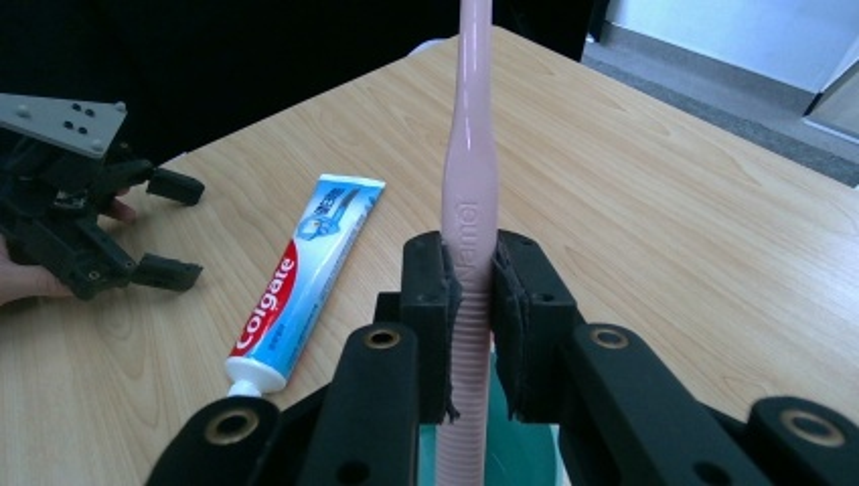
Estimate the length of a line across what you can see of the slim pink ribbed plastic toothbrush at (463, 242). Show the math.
Actual size ≈ 1.1 cm
Edges: (445, 242), (496, 243)
Apparent size = √((496 − 445)² + (243 − 242)²) = 51 px
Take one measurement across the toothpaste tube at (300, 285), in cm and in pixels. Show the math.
Actual size ≈ 3.8 cm
Edges: (273, 272), (324, 297)
Apparent size = √((324 − 273)² + (297 − 272)²) = 57 px
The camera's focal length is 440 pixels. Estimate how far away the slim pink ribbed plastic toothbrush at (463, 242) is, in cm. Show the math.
Depth = focal length × actual size / apparent size = 440 × 1.1 / 51 = 9.5 cm
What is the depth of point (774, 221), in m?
0.326
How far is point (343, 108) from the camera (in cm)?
46.7
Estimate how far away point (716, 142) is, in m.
0.387
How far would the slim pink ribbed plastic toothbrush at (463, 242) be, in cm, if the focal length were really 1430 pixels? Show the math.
Depth = focal length × actual size / apparent size = 1430 × 1.1 / 51 = 30.8 cm
